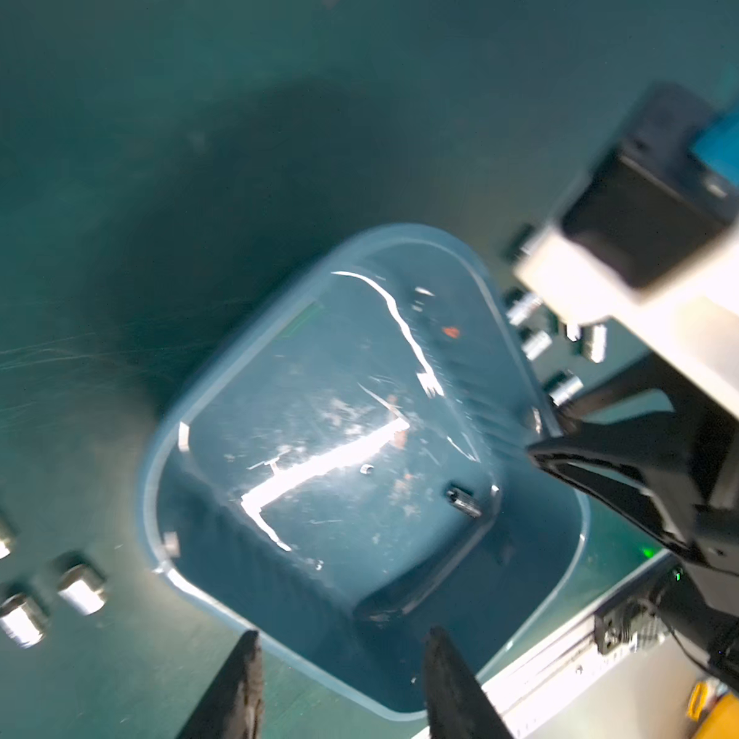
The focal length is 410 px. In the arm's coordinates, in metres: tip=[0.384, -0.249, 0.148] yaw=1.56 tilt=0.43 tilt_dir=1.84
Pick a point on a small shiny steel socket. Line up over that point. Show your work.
Small shiny steel socket: pixel (82, 586)
Spot straight below the gripper: (242, 402)
Gap right in the picture ≈ -0.084 m
Gap up in the picture ≈ -0.077 m
Picture right, in the arm's axes = (cos(yaw), sin(yaw)) = (cos(1.56), sin(1.56)) = (0.011, 1.000)
Picture up, in the arm's axes = (-sin(yaw), cos(yaw)) = (-1.000, 0.011)
Move = gap right · picture right + gap up · picture up = -0.084 · (0.011, 1.000) + (-0.077) · (-1.000, 0.011) = (0.076, -0.085) m
New position = tip + move = (0.384, -0.249) + (0.076, -0.085) = (0.460, -0.334) m
Distance to move = √(0.076² + (-0.085)²) = 0.114 m
Lined up before the move (within 0.02 m)? 0.114 ≥ 0.02, so no
